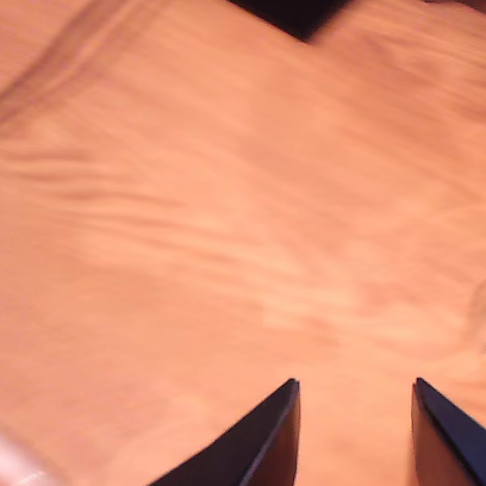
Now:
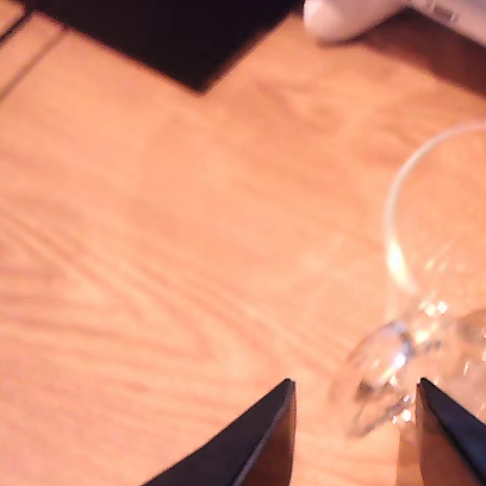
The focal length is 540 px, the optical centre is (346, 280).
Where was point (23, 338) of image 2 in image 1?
[154, 257]
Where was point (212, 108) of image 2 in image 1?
[316, 57]
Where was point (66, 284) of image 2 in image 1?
[189, 212]
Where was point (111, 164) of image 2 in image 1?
[224, 105]
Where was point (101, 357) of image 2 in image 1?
[224, 279]
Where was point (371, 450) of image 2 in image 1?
[464, 376]
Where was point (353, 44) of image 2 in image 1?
[450, 0]
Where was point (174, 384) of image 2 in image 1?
[288, 306]
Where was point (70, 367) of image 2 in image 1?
[197, 285]
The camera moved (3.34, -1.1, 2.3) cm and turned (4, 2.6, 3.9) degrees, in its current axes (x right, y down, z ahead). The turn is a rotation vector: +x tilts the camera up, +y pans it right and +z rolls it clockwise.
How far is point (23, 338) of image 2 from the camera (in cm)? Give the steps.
Match in image 1: (154, 257)
Lens distortion: small
Corrected for the turn = (154, 257) rotated by (-4, -2.6, -3.9) degrees = (126, 309)
Shift in x = 126 − 23 = 103 px
Pixels from centre = 126 − 346 = -220 px
Depth = (focal length × move right − pixels from centre × move ahead) ÷ shift = (540 × 3.34 − (-220) × 2.3) ÷ 103 = (1803.6 − (-506)) ÷ 103 = 2309.6 ÷ 103 = 22.4 cm
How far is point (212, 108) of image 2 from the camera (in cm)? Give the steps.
Match in image 1: (316, 57)
Lens distortion: small
Corrected for the turn = (316, 57) rotated by (-4, -2.6, -3.9) degrees = (279, 102)
Shift in x = 279 − 212 = 67 px
Pixels from centre = 279 − 346 = -67 px
Depth = (focal length × move right − pixels from centre × move ahead) ÷ shift = (540 × 3.34 − (-67) × 2.3) ÷ 67 = (1803.6 − (-154.1)) ÷ 67 = 1957.7 ÷ 67 = 29.2 cm
